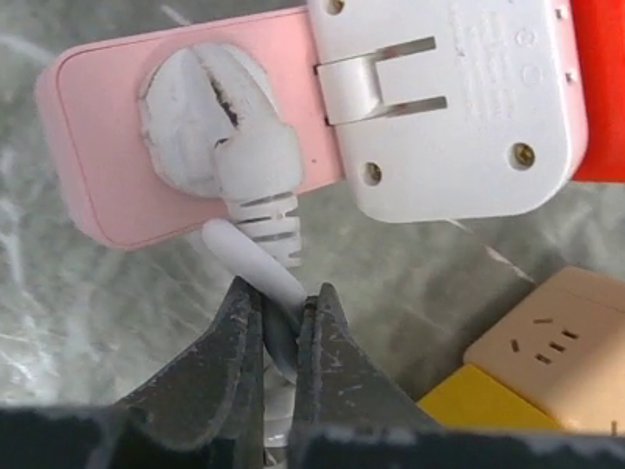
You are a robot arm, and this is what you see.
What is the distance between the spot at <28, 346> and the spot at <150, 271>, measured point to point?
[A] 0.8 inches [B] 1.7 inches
[B] 1.7 inches
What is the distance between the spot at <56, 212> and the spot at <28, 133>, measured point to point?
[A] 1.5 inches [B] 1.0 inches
[B] 1.0 inches
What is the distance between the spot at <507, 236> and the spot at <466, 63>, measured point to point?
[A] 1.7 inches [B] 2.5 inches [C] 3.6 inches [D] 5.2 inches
[D] 5.2 inches
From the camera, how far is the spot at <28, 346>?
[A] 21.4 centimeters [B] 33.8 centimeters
[A] 21.4 centimeters
